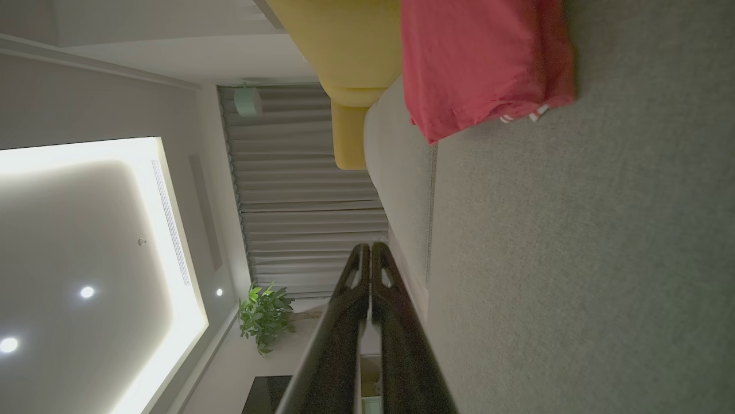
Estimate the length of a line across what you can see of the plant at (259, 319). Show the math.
Real span ≈ 58.0 cm
Opposite edges: (239, 321), (288, 317)
Span in the image = √((288 - 239)² + (321 - 317)²) = 49 px
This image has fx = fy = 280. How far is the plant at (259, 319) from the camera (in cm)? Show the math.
Depth = focal length × real span / span in the image = 280 × 58.0 / 49 = 331.4 cm
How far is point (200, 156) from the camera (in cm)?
339.5
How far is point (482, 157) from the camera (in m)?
0.23
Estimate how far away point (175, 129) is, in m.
2.92
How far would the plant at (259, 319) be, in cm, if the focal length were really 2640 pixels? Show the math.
Depth = focal length × real span / span in the image = 2640 × 58.0 / 49 = 3124.9 cm
